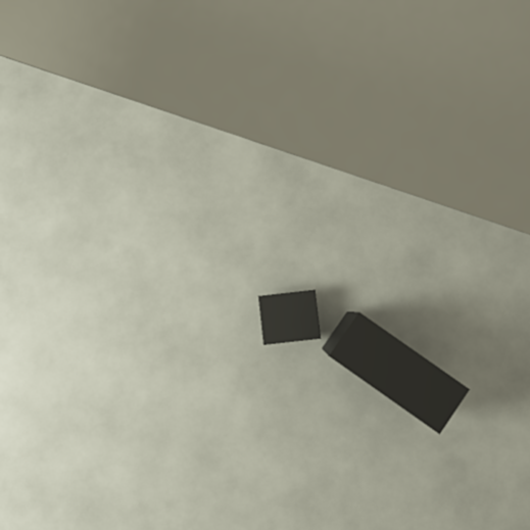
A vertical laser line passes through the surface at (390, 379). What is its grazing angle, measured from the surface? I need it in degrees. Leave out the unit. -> 90
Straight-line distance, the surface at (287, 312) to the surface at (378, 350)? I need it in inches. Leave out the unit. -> 4
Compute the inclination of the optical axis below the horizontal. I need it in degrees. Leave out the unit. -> 83
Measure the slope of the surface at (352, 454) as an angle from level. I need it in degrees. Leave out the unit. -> 0
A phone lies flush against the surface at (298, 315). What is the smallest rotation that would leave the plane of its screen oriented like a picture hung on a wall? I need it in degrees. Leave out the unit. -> 90
